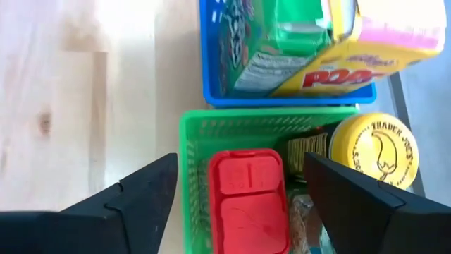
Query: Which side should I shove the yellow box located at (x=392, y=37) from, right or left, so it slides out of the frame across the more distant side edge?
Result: Right
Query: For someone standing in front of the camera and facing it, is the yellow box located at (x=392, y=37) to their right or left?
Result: Left
